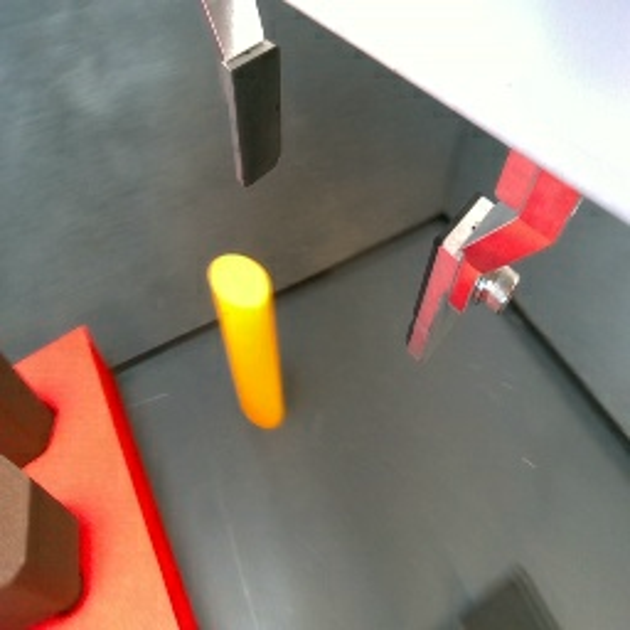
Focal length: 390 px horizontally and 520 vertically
point x=60, y=601 observed depth: 0.159 metres
depth at point x=77, y=367: 0.234 metres
3D distance between point x=60, y=601 and point x=114, y=611: 0.023 metres
real distance point x=136, y=207 to point x=77, y=367: 0.094 metres
